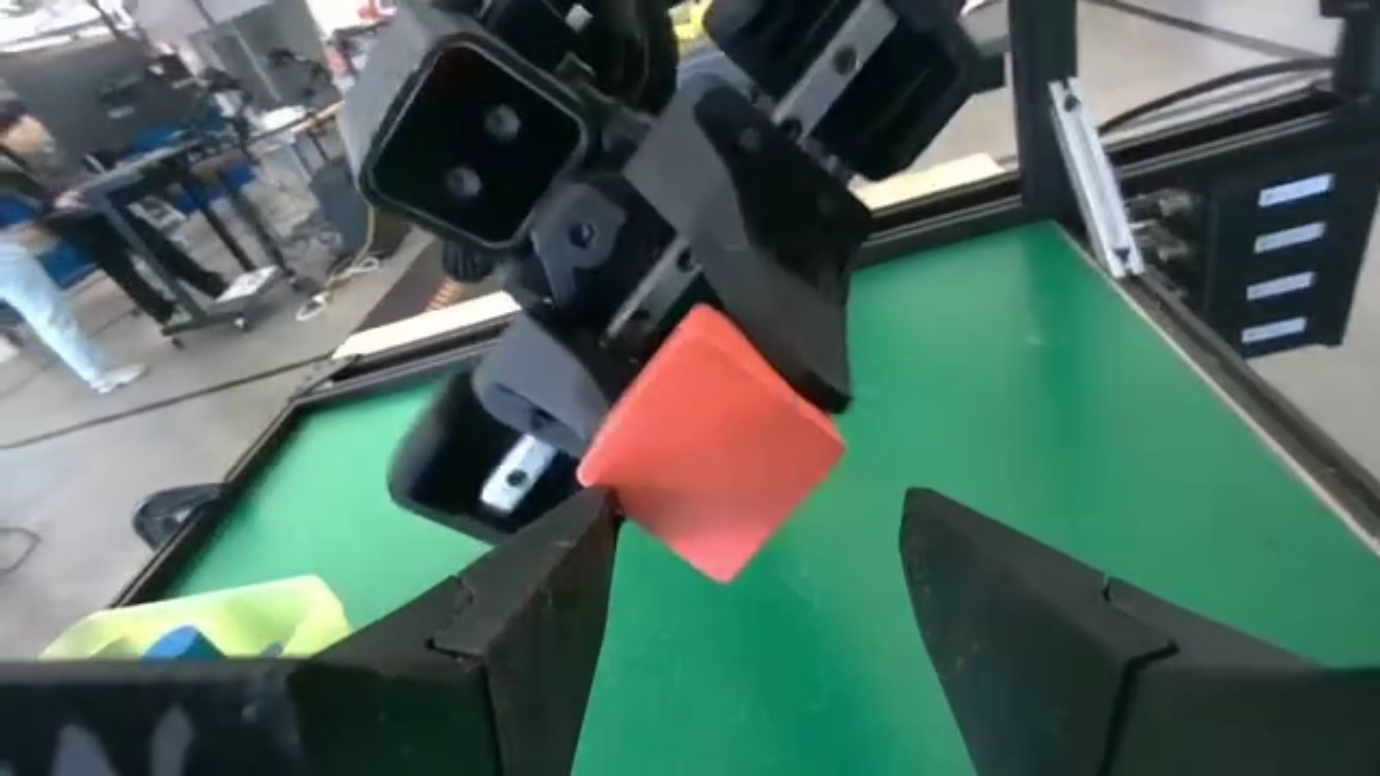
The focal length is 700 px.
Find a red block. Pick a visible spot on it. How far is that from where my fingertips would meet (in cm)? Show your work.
Where the fingertips would meet: pixel (761, 517), depth ≈ 11.0 cm
Red block: pixel (716, 449), depth ≈ 11.3 cm
Ahead = object depth - fingertip depth = 11.3 - 11.0 = 0.3 cm
Right of the fingertips ≈ -0.7 cm
Down from the fingertips ≈ -1.0 cm
Straight-line distance = √(ahead² + right² + down²) = √(0.3² + (-0.7)² + (-1.0)²) = 1.3 cm
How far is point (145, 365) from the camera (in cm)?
391.9
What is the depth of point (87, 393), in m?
3.840
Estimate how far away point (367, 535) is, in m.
0.502
